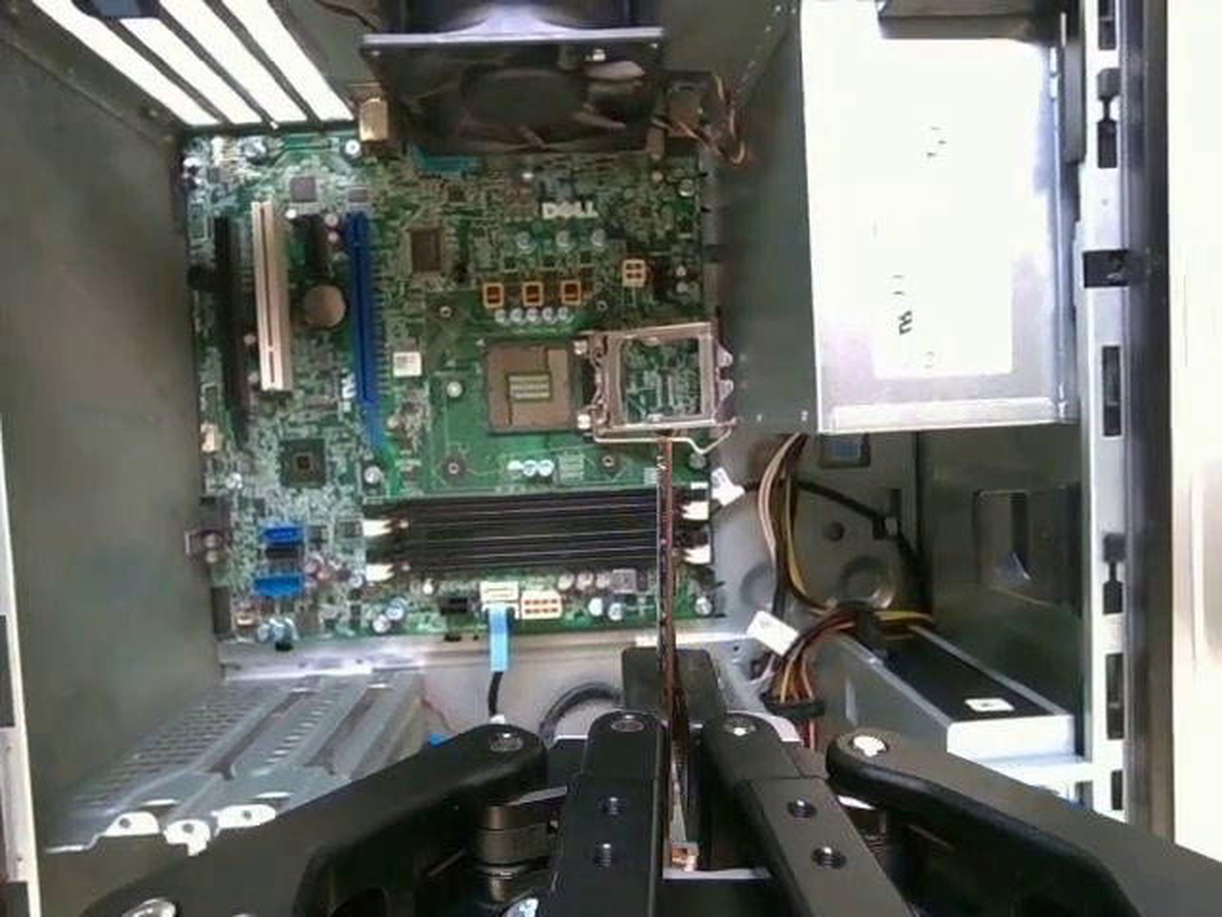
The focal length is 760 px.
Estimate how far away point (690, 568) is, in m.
0.37
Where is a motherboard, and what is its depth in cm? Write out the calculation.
Position in the image: (451, 352)
Edges: (201, 391), (721, 381)
Size in the image = √((721 - 201)² + (391 - 381)²) = 520 px
Real size ≈ 24.7 cm
Distance = focal length × real size / size in the image = 760 × 24.7 / 520 = 36.1 cm
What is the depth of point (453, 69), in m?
0.24
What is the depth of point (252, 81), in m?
0.31
